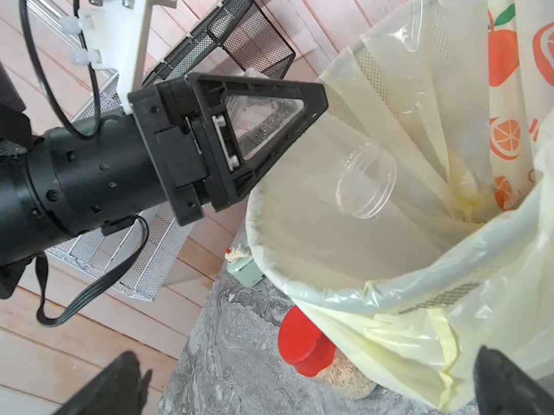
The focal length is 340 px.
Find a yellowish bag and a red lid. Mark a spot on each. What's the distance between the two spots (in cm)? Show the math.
Yellowish bag: pixel (426, 280), depth ≈ 15.1 cm
Red lid: pixel (307, 349), depth ≈ 36.8 cm
Difference across the image ≈ 14.2 cm
Depth difference = 36.8 − 15.1 = 21.7 cm
Total distance = √(difference across the image² + depth difference²) = √(14.2² + 21.7²) = 25.9 cm
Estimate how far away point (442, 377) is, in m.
0.17
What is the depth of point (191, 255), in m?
0.88
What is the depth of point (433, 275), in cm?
15.0
